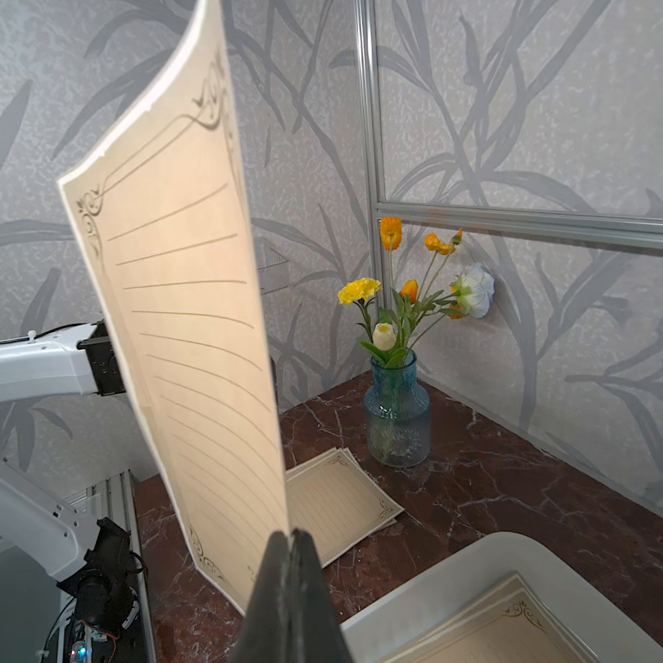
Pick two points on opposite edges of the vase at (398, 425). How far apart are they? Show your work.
Actual size ≈ 18.5 cm
Opposite edges: (393, 369), (403, 467)
Apparent size = √((403 - 393)² + (467 - 369)²) = 99 px
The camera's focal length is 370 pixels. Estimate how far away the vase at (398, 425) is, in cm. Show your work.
Depth = focal length · actual size / apparent size = 370 · 18.5 / 99 = 69.1 cm
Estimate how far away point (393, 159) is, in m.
0.842
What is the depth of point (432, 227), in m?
0.801
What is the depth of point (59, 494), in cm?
78.9
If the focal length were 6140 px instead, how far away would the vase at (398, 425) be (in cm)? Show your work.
Depth = focal length · actual size / apparent size = 6140 · 18.5 / 99 = 1147.4 cm
